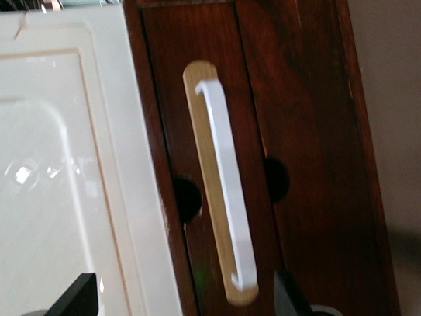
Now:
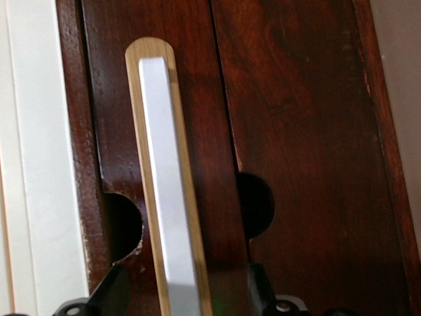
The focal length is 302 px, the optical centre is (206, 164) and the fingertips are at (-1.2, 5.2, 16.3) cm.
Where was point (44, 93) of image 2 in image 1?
[126, 105]
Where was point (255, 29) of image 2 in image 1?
[273, 52]
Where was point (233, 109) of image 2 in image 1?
[260, 111]
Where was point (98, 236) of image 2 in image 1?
[172, 208]
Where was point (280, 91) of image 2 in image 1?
[291, 97]
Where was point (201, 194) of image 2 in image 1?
[241, 175]
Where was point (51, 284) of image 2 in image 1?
[143, 241]
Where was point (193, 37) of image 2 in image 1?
[229, 59]
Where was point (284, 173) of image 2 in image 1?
[296, 157]
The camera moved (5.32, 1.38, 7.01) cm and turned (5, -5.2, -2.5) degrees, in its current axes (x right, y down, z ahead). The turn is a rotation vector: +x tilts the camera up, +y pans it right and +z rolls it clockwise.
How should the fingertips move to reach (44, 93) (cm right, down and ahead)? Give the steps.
In image 1: (126, 105)
Lens distortion: small
Corrected for the turn = (126, 105) rotated by (-5, 5.2, 2.5) degrees = (158, 130)
Disparity in x = 158 - 44 = 114 px
Pixels from centre = 158 - 206 = -48 px
Depth = (focal length * move right - pixels from centre * move ahead) / disparity = (302 * 5.32 - (-48) * 7.01) / 114 = (1606.64 - (-336.48)) / 114 = 1943.12 / 114 = 17.0 cm
Right of the camera = (x - centre x) * depth / focal length = (44 - 206) * 17.0 / 302 = -9.1 cm
Down from the camera = (y - centre y) * depth / focal length = (93 - 164) * 17.0 / 302 = -4.0 cm
Offset = (right, down, depth) - fingertips = (-9.1, -4.0, 17.0) - (-1.2, 5.2, 16.3) = (-7.9, -9.2, 0.7) cm
Would closing now pinch that exact spot? no
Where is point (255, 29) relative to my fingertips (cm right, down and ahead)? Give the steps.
In image 1: (273, 52)
Lens distortion: small
Corrected for the turn = (273, 52) rotated by (-5, 5.2, 2.5) degrees = (304, 82)
Disparity in y = 82 - 29 = 53 px
Pixels from centre = 82 - 164 = -82 px
Depth = (focal length * move down - pixels from centre * move ahead) / disparity = (302 * 1.38 - (-82) * 7.01) / 53 = (416.76 - (-574.82)) / 53 = 991.58 / 53 = 18.7 cm
Right of the camera = (x - centre x) * depth / focal length = (255 - 206) * 18.7 / 302 = 3.0 cm
Down from the camera = (y - centre y) * depth / focal length = (29 - 164) * 18.7 / 302 = -8.4 cm
Offset = (right, down, depth) - fingertips = (3.0, -8.4, 18.7) - (-1.2, 5.2, 16.3) = (4.2, -13.6, 2.4) cm
Would closing now pinch that exact spot? no
